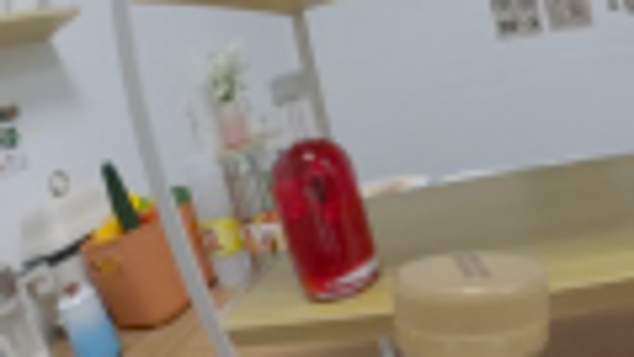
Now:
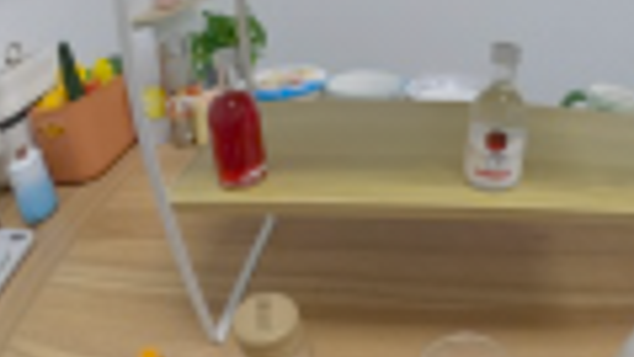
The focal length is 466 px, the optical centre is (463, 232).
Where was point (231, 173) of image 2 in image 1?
[324, 274]
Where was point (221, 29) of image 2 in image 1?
hidden
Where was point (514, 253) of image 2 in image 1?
out of view
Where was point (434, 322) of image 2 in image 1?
out of view
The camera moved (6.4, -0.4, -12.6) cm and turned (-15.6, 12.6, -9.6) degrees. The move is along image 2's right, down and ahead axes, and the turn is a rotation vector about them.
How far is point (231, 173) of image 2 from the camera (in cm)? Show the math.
In image 1: (324, 274)
Lens distortion: too large to triangulate
Depth ≈ 29.9 cm
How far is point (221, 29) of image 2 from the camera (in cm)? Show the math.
In image 1: hidden, so can't triangulate
Depth ≈ 123.8 cm
